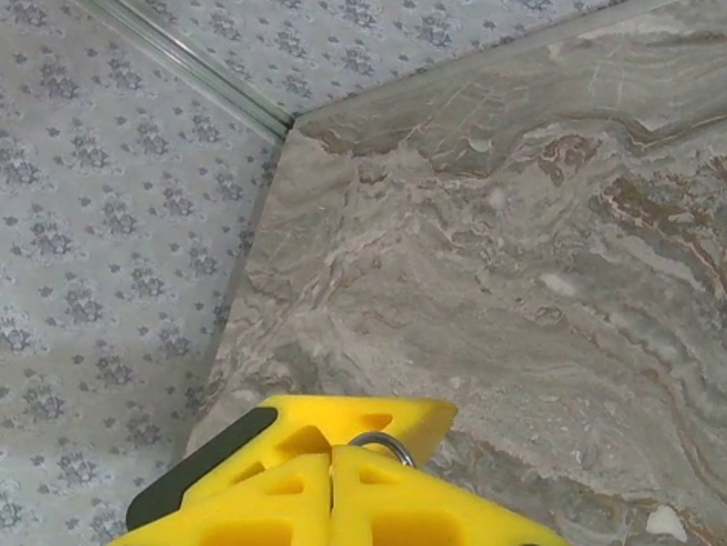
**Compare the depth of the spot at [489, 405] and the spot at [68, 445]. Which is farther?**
the spot at [68, 445]

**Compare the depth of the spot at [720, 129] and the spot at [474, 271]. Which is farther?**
the spot at [474, 271]

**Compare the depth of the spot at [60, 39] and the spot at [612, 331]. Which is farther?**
the spot at [60, 39]

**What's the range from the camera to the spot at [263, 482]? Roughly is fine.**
80 millimetres

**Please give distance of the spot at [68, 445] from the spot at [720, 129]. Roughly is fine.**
704 millimetres

